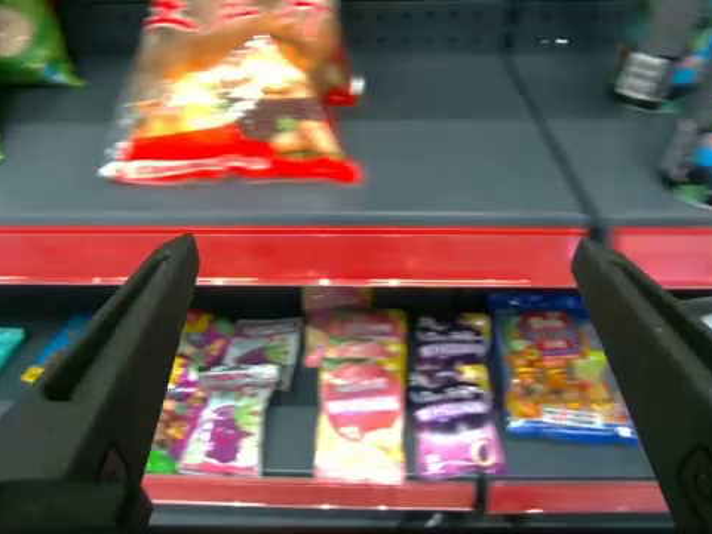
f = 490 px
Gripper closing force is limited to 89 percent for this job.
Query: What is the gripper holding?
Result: Nothing.
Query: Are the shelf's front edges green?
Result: No, they're red.
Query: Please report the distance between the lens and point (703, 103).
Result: 30.6 cm
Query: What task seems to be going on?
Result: The gripper seems to be picking or restocking packaged snacks on a store shelf.
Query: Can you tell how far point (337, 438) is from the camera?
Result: 63.5 cm
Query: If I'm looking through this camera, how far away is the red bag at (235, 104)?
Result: 33.9 cm
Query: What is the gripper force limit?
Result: The gripper closing force is limited to 89 percent.
